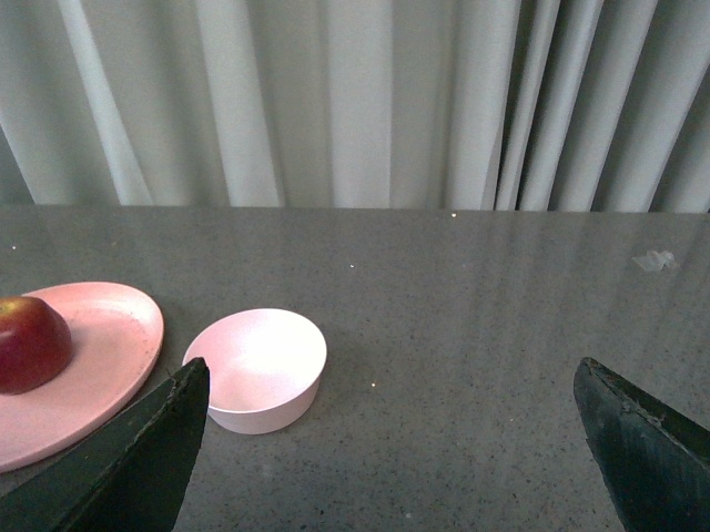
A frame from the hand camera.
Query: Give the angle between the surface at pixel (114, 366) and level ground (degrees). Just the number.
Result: 1
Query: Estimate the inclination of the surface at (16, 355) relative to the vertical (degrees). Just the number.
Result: 13
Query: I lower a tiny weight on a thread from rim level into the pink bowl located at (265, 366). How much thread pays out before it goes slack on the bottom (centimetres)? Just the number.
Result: 3.9
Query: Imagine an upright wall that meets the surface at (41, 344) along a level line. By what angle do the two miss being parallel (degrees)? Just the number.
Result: 10
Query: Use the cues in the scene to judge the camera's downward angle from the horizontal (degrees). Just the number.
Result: 31
